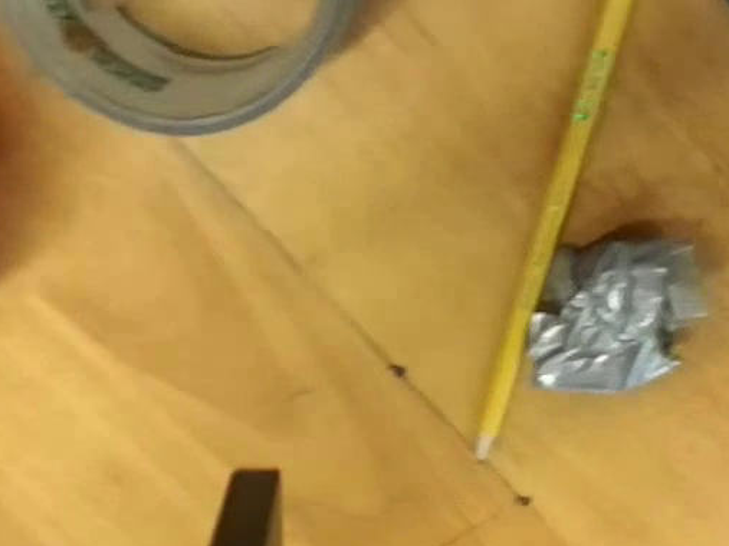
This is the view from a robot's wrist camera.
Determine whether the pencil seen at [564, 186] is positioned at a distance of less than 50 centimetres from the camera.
yes
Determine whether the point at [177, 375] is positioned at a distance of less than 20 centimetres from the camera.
no
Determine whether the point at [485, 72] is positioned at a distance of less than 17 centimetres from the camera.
no
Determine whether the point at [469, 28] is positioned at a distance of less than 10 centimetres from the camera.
no
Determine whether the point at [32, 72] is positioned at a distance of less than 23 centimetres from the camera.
no
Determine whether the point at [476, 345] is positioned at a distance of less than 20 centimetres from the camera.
no
